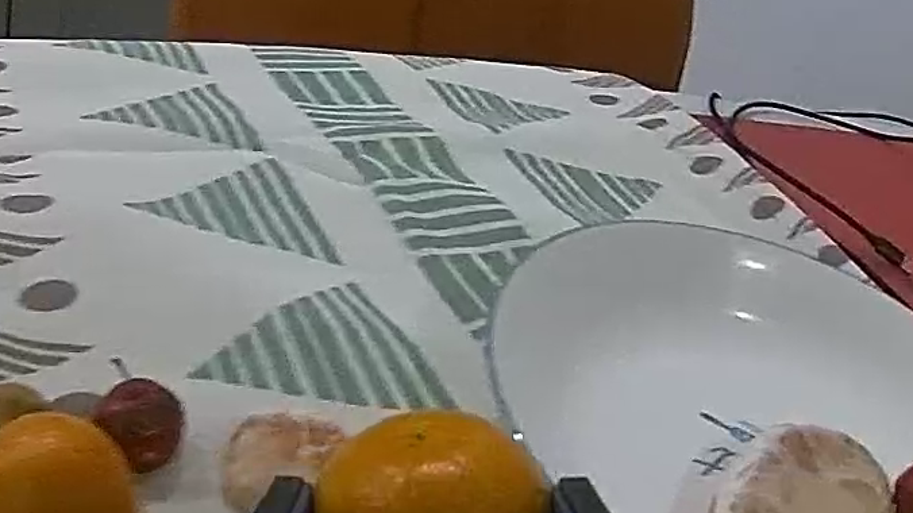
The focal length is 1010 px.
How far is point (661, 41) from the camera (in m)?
0.86
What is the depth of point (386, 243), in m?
0.38
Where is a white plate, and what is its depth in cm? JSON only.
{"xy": [646, 351], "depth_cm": 34.8}
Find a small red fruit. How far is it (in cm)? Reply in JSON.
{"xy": [135, 412], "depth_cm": 25.5}
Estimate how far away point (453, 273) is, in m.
0.37
